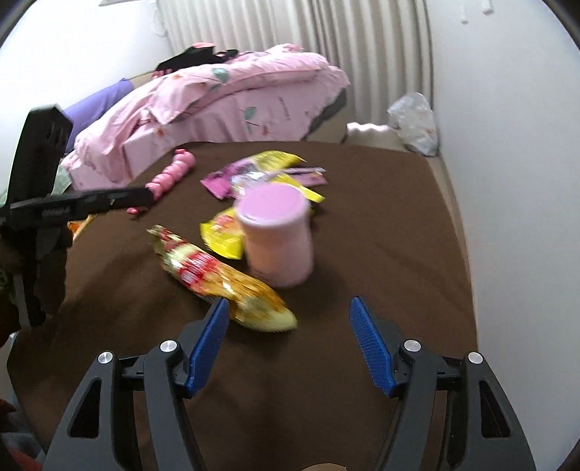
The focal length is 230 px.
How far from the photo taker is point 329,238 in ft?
0.70

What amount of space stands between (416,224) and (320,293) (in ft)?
0.42

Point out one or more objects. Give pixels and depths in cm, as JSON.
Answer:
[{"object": "pink pack", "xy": [169, 176], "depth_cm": 31.4}, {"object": "white plastic bag", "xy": [415, 122], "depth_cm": 126.4}, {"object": "orange-red wrapper", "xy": [221, 278], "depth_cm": 14.1}, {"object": "pink quilt", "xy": [229, 91], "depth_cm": 47.8}, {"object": "yellow bag", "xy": [223, 235], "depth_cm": 21.4}, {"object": "pink cup", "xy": [276, 233], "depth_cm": 14.4}]

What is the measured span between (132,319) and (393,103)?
218.2cm

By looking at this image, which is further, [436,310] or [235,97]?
[235,97]

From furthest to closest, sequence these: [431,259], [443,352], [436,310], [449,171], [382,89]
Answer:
[382,89] > [449,171] > [431,259] > [436,310] > [443,352]

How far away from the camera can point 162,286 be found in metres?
0.19

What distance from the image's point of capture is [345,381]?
0.12 m

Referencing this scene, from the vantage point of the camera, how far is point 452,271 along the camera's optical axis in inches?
6.63

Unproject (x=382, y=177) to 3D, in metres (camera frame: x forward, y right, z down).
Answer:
(0.285, 0.123, -0.078)

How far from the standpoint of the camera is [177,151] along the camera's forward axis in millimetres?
338

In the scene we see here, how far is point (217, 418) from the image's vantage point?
0.11m

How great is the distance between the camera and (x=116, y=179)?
0.63 meters

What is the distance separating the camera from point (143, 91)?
1.903ft

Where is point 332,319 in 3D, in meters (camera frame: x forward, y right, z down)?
(0.155, 0.030, 0.059)

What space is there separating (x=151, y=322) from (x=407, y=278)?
21.6 cm

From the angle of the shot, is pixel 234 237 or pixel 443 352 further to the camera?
pixel 234 237

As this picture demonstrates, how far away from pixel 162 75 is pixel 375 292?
1.01 meters
